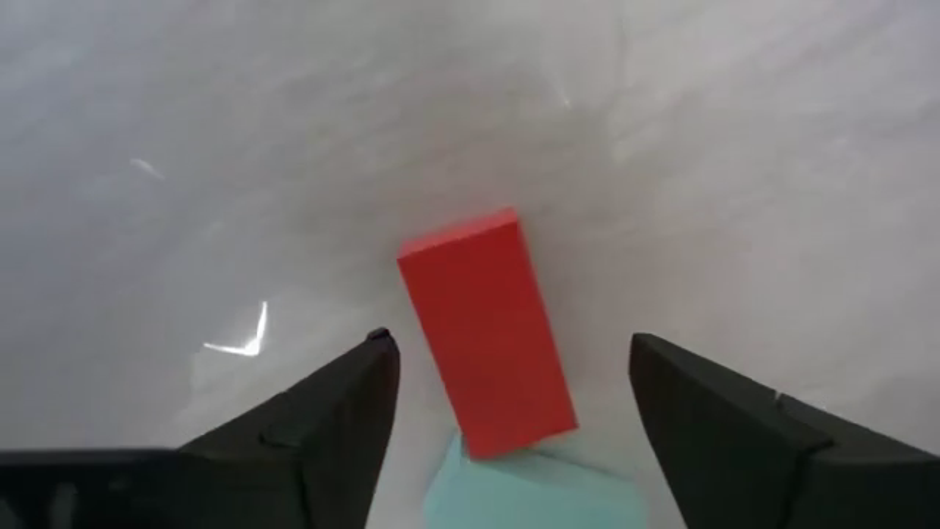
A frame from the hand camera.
1. Which way should you move, and how far in each direction, so you point directly at the red block near column 485, row 331?
Left 7mm, up 2mm.
2. How far back from the lens is the red block near column 485, row 331?
~115mm.
